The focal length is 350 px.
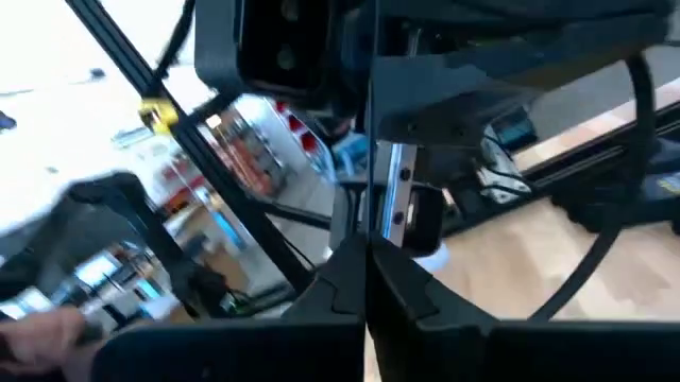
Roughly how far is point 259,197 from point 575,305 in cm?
49.4

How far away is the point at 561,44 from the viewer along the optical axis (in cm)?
8.6

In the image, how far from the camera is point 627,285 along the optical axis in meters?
0.329

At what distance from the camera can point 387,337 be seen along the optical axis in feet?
0.273

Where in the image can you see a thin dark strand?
(369, 229)

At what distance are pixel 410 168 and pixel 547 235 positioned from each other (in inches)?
15.08

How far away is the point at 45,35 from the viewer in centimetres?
317.2

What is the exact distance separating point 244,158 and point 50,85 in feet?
6.275

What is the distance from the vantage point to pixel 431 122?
0.453 ft

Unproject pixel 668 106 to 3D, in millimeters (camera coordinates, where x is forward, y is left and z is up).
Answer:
(482, -467, 118)

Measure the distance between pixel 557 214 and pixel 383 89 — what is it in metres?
0.447

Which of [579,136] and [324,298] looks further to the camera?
[579,136]

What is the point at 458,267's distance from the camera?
502mm

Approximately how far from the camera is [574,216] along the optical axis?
0.437 metres

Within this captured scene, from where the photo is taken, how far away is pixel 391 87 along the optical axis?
0.125 meters

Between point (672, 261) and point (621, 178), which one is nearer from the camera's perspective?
point (672, 261)

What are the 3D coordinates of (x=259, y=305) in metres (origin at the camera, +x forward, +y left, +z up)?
(0.763, 0.174, -0.255)
